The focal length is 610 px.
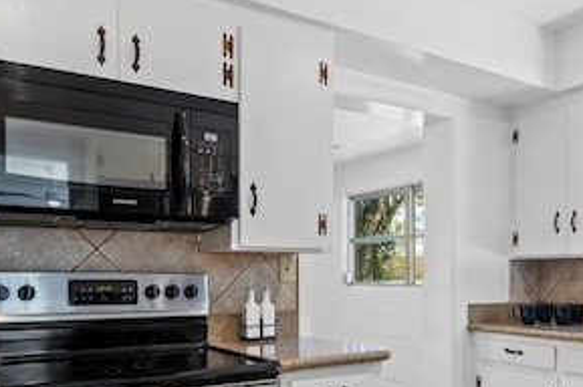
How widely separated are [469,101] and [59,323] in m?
2.50

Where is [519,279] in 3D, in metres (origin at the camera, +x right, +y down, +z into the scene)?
(1.41, 0.53, 3.62)

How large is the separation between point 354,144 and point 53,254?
3.92 m

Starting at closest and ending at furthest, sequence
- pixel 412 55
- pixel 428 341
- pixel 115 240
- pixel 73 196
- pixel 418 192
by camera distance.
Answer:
pixel 73 196 < pixel 115 240 < pixel 412 55 < pixel 428 341 < pixel 418 192

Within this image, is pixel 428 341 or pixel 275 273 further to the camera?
pixel 428 341

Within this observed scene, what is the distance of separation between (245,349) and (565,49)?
238 cm

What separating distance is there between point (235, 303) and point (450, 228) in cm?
143

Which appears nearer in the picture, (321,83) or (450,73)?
(321,83)

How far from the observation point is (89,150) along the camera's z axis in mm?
2048

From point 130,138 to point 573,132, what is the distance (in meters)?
2.38

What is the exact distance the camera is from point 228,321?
2.54 m

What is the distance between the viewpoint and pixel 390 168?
6042mm

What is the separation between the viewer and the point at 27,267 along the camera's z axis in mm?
2207

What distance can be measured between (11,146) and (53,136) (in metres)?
0.12

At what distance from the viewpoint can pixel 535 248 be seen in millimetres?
3400

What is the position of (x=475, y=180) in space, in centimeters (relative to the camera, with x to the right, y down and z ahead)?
(107, -7, 351)

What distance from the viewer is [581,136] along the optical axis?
325cm

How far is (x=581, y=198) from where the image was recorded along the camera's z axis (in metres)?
3.20

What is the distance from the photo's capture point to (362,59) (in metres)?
3.01

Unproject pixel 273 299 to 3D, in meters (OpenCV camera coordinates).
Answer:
(-0.07, 0.48, 2.68)

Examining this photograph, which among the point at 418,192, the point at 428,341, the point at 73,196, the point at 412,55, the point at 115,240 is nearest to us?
the point at 73,196

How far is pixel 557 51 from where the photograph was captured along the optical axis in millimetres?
3363

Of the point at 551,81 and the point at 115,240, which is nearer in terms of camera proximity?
the point at 115,240
